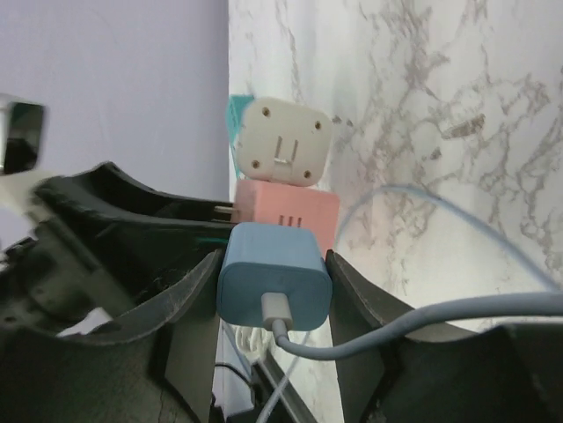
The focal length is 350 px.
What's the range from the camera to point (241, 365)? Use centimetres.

61.9 cm

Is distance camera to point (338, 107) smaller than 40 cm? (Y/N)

Y

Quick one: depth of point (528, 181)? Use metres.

0.154 m

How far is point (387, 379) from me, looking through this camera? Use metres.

0.063 m

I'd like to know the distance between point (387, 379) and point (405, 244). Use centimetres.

17.7 cm

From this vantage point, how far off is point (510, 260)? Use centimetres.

16.4 cm

